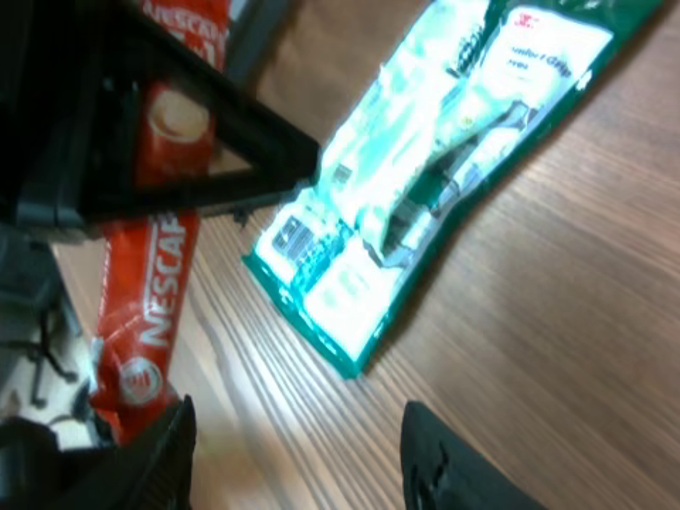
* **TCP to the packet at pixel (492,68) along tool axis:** 0.234 metres
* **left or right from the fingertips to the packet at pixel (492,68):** right
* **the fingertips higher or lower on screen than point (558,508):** higher
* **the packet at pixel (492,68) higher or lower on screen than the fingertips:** higher
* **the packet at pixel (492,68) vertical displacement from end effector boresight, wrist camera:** 0.058 metres up
